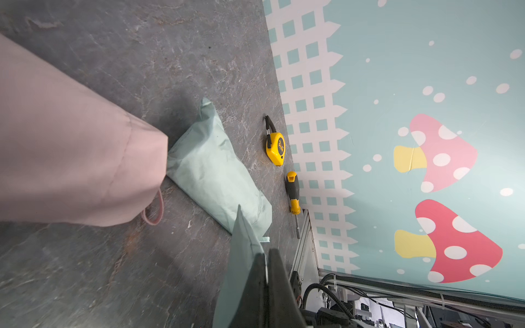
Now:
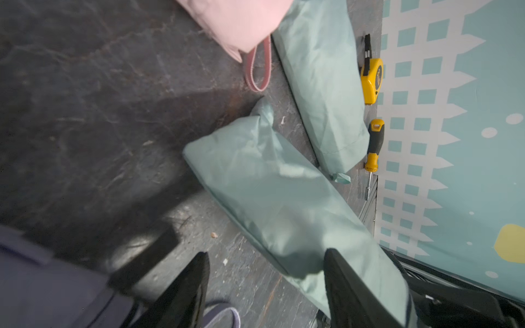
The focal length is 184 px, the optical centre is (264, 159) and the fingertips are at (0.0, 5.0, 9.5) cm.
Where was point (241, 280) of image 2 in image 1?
out of view
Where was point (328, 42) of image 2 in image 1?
[209, 172]
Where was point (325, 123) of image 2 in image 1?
[226, 217]
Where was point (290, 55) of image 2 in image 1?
[181, 185]
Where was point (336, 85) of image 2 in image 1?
[225, 192]
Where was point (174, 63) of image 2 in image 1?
[62, 245]
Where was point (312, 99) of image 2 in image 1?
[209, 206]
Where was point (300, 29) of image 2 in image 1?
[183, 172]
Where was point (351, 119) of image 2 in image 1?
[248, 207]
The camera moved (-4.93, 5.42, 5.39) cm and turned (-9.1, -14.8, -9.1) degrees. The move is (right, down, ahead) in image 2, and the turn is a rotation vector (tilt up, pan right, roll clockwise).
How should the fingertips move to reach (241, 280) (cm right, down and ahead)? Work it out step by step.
In image 1: out of view, so can't triangulate
Estimated depth ≈ 14.8 cm
Right of the camera ≈ -1.9 cm
Down from the camera ≈ 9.1 cm
Offset = (right, down, depth) - fingertips = (-1.9, 9.1, 14.8) - (0.0, 5.0, 9.5) = (-1.9, 4.1, 5.3) cm
Between the fingers? no
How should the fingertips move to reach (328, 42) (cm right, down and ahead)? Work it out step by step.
In image 1: (209, 172)
Lens distortion: small, but non-square pixels can throw off triangulation
Estimated depth ≈ 12.8 cm
Right of the camera ≈ 4.4 cm
Down from the camera ≈ -7.6 cm
Offset = (right, down, depth) - fingertips = (4.4, -7.6, 12.8) - (0.0, 5.0, 9.5) = (4.4, -12.6, 3.3) cm
Between the fingers? no
